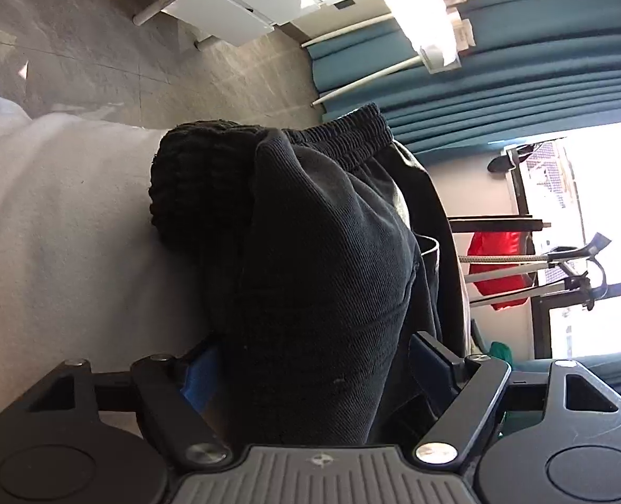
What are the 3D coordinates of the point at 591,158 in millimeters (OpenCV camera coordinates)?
(1521, -502, 1698)

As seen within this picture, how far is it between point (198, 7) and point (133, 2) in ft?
0.836

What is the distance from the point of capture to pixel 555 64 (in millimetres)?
1485

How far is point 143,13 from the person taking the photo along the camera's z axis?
95.8 cm

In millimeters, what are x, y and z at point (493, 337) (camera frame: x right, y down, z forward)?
(961, 456, 1890)

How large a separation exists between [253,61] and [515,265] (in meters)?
1.361

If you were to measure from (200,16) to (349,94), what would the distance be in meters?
1.093

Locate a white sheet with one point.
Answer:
(2, 247)

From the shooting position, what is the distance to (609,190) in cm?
166.4

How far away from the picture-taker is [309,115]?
1.943 m

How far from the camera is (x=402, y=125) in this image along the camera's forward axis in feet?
6.099

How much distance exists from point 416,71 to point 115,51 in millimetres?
1421

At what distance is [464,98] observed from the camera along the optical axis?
1.715m

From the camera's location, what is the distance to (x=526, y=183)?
1867mm

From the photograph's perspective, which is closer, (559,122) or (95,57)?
(95,57)

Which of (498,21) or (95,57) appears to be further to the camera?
(498,21)

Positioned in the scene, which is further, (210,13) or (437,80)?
(437,80)

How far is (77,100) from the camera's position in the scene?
826 millimetres

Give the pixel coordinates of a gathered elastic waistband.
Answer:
[199,185]
